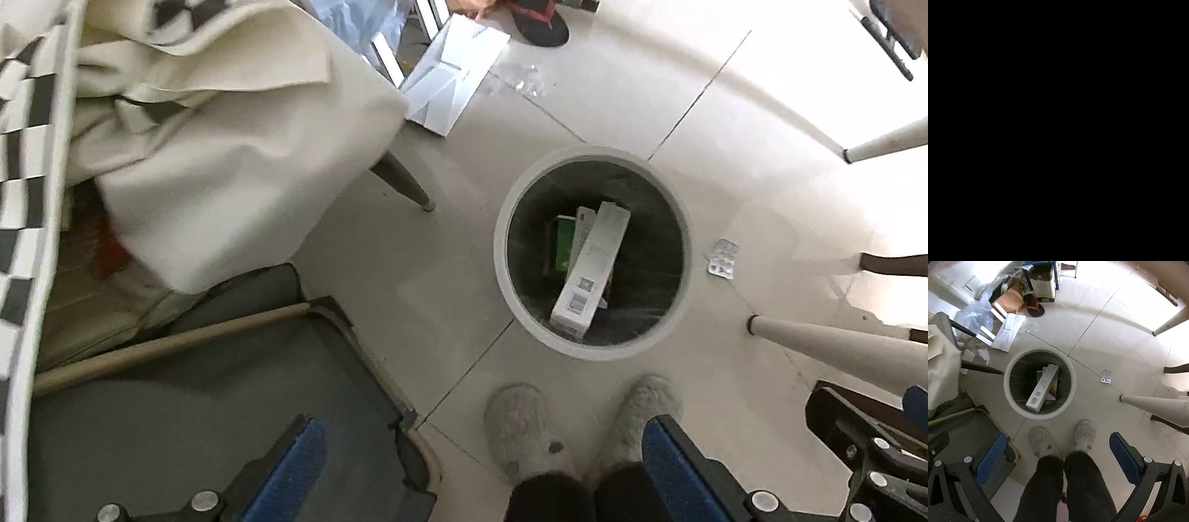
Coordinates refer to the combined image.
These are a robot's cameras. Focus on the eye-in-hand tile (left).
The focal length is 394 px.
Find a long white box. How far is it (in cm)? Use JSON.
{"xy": [591, 270], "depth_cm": 47.7}
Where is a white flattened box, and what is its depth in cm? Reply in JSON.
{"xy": [450, 77], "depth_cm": 64.5}
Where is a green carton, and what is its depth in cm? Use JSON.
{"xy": [561, 247], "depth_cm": 56.9}
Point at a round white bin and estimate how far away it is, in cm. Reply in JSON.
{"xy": [508, 286], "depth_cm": 43.1}
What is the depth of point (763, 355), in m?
0.67
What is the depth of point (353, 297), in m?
0.71
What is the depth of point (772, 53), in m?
0.62
